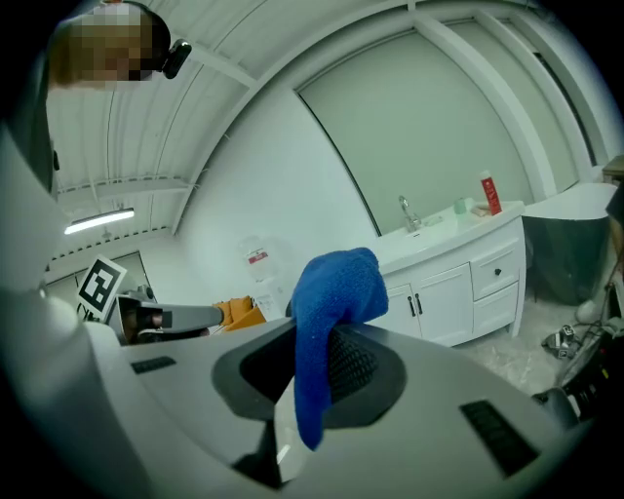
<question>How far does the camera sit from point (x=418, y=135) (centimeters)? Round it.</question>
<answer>84 centimeters</answer>
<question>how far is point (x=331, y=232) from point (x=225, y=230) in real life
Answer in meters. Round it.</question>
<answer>1.59 meters</answer>
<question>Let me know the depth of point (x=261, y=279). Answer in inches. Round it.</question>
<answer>56 inches</answer>
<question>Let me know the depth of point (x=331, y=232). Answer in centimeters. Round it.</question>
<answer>124 centimeters</answer>
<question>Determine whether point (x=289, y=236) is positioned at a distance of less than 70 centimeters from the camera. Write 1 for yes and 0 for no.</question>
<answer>0</answer>
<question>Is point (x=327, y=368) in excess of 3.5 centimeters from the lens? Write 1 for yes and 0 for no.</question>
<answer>1</answer>
